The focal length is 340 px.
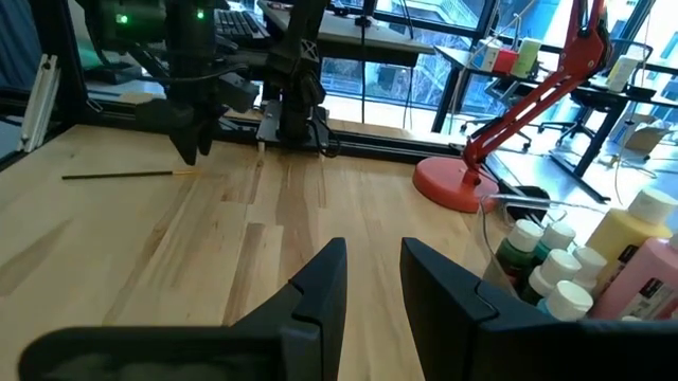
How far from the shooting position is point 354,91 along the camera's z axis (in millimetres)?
3457

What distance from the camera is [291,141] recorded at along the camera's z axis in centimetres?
60.8

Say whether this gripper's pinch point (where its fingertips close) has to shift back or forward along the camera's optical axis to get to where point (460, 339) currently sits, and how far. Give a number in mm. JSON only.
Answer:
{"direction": "back", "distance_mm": 46}

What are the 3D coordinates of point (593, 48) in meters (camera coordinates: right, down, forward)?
(0.256, -0.147, 0.351)

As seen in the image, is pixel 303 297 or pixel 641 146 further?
pixel 641 146

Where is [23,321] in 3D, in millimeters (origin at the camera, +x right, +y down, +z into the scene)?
(-263, 107, 279)

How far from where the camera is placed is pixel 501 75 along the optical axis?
2.12m

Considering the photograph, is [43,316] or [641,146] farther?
[641,146]

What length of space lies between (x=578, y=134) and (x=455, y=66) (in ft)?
7.00

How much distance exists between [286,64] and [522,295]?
17.74 inches

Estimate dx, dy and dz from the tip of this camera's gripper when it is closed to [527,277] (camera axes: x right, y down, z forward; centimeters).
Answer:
(17.0, 6.9, 23.2)

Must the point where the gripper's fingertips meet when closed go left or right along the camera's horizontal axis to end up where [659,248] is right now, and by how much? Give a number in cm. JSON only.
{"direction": "right", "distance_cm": 24.3}

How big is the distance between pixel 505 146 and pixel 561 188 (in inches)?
29.44

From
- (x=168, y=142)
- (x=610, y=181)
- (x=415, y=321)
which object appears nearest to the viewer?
(x=415, y=321)

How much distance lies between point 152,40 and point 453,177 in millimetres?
469

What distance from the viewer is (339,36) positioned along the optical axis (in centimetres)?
98.3

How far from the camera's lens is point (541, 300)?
294mm

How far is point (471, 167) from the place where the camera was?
1.825 feet

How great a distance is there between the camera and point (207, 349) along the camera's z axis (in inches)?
1.34

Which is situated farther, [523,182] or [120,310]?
[523,182]

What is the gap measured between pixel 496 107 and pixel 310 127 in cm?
323.2

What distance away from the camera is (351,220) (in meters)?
0.47

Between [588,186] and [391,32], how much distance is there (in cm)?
247.8

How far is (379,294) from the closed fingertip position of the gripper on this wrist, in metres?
0.28

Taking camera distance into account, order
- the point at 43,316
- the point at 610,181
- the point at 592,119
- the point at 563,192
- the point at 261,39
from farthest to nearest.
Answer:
1. the point at 592,119
2. the point at 610,181
3. the point at 563,192
4. the point at 261,39
5. the point at 43,316

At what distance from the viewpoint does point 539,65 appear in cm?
220.3

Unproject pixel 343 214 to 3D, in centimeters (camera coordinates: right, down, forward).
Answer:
(-0.3, 3.4, 48.4)
